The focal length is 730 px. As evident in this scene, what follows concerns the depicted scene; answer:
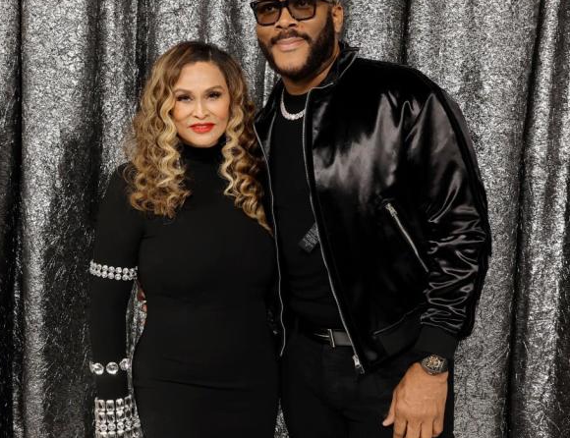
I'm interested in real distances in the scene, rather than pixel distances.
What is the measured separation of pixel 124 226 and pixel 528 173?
1.24m

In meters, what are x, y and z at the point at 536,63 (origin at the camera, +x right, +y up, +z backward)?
(0.77, 0.48, -2.24)

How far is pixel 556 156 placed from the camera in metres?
2.21

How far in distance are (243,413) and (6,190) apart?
44.4 inches

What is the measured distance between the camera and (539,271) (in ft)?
7.33

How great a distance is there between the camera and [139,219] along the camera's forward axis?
1769 mm

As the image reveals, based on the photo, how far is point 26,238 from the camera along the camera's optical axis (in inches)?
91.9

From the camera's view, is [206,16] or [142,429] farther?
[206,16]

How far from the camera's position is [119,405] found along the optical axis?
5.84 ft

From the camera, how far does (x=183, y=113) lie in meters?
1.80

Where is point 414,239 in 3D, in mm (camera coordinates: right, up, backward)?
(306, -48, -1718)

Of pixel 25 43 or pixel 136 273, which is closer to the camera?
pixel 136 273

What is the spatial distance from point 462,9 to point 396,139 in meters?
0.73

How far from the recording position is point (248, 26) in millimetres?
2346

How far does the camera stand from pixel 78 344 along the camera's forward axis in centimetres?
238

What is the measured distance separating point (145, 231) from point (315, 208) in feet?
1.37

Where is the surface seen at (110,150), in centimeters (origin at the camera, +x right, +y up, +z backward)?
(-56, 22, -239)

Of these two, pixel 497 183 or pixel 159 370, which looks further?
pixel 497 183

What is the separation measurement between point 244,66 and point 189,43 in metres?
0.51

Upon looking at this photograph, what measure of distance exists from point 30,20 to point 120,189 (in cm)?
85

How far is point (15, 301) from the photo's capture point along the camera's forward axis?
2424mm
